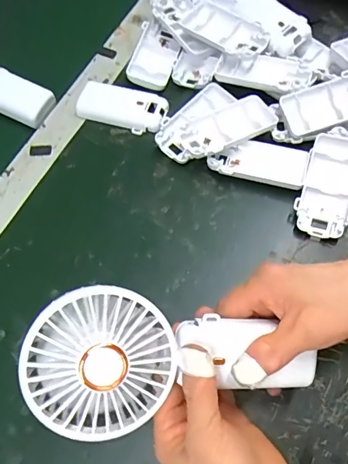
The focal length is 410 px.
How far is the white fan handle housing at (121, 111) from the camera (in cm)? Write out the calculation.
Endpoints: (78, 97), (164, 119)
Real size ≈ 9.3 cm
Size in the image = √((164 − 78)² + (119 − 97)²) = 89 px
Depth = focal length × real size ÷ size in the image = 410 × 9.3 ÷ 89 = 42.8 cm
